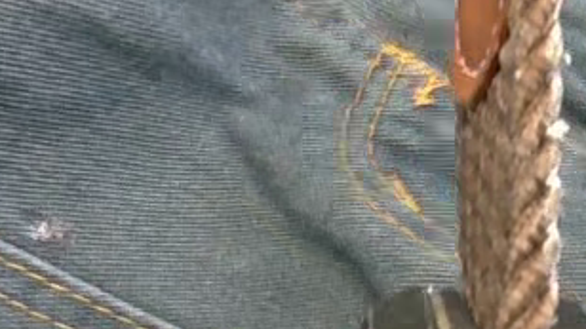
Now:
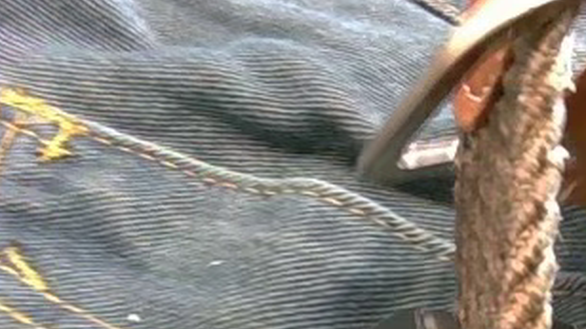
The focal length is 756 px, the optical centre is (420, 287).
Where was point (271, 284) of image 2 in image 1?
out of view
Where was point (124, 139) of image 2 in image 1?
hidden
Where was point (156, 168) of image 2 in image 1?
hidden
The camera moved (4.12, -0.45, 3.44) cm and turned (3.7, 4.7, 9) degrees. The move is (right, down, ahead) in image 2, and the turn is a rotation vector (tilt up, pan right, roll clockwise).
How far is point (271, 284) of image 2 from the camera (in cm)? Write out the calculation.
In image 1: out of view, so can't triangulate
Depth by eye ~ 11.1 cm
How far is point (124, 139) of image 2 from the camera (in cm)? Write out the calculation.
In image 1: hidden, so can't triangulate
Depth by eye ~ 11.8 cm
